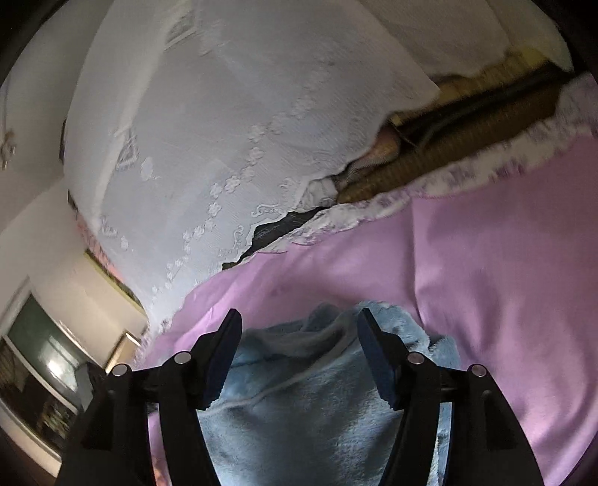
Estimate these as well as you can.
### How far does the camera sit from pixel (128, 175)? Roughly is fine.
60 centimeters

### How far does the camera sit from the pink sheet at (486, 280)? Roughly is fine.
15 centimeters

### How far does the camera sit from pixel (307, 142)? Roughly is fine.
42 centimeters

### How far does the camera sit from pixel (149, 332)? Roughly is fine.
100 centimeters

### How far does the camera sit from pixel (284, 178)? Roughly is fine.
50 centimeters

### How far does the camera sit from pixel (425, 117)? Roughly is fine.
31 centimeters

